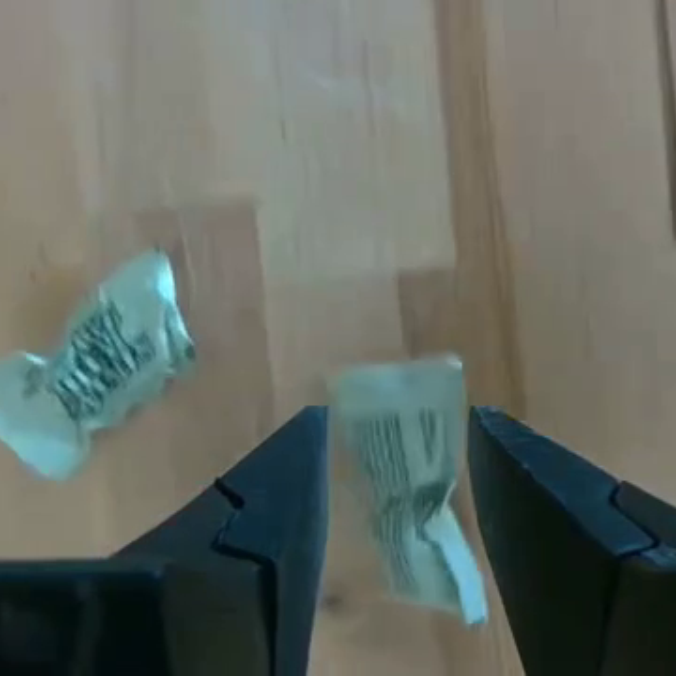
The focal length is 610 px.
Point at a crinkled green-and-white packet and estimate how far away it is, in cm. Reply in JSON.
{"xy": [49, 397], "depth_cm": 13.9}
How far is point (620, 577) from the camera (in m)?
0.06
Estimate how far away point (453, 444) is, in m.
0.13
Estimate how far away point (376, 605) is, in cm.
13.6
